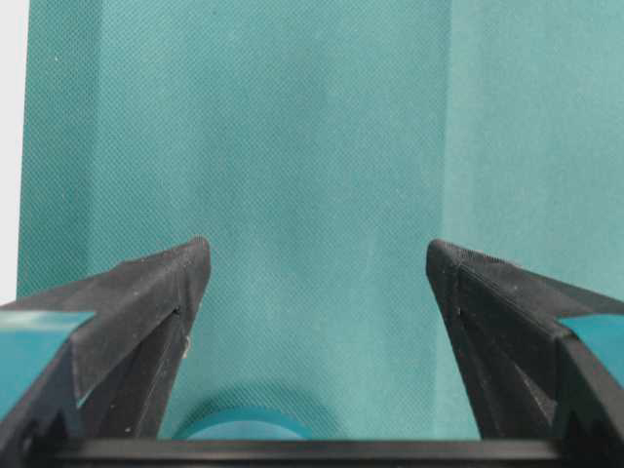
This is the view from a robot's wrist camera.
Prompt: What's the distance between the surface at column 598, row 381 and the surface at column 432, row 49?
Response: 17.5 cm

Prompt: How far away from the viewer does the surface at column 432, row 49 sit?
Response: 23.6 cm

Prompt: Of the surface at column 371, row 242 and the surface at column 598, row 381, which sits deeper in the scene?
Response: The surface at column 371, row 242

